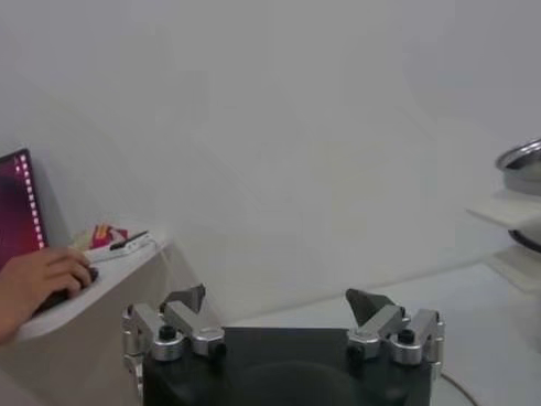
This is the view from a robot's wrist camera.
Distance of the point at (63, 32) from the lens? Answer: Roughly 25.7 inches
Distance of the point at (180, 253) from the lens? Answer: Roughly 28.1 inches
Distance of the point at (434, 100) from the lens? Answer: Roughly 24.0 inches
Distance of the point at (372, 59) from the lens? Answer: Roughly 23.9 inches
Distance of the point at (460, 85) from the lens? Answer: Roughly 23.6 inches
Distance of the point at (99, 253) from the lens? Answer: Roughly 24.1 inches
